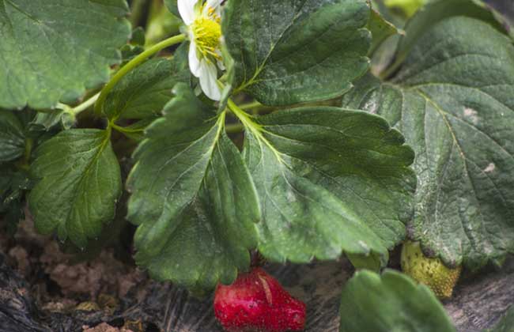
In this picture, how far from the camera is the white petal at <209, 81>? Approx. 28.4 centimetres
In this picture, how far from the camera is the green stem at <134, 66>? Approx. 28.2 centimetres
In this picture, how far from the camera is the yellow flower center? Approx. 28.5 centimetres
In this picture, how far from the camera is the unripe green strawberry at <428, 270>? Approx. 30.7 centimetres
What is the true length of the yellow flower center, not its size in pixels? Approx. 1.1 centimetres
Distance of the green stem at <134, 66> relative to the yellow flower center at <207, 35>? Approx. 2.3 centimetres
